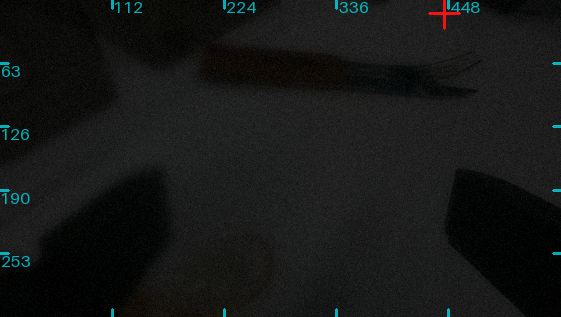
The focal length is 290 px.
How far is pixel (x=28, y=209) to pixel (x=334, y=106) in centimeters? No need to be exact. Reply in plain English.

~18 centimeters

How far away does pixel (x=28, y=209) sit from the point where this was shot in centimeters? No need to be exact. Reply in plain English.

It's 13 centimeters away.

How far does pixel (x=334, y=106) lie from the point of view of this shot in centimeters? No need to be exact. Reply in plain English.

Somewhere near 20 centimeters.

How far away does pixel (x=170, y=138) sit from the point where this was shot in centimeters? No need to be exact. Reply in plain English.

16 centimeters from the camera.

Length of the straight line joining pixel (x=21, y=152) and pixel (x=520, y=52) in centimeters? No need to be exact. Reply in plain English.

My estimate is 39 centimeters.

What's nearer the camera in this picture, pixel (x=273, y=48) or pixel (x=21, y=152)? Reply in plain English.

I'd say pixel (x=21, y=152).

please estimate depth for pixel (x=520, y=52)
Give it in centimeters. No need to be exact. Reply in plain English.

Depth: 27 centimeters.

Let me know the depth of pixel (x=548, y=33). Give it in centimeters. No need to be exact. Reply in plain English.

30 centimeters.

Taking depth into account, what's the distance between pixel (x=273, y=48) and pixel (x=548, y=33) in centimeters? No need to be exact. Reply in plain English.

I'd say 30 centimeters.

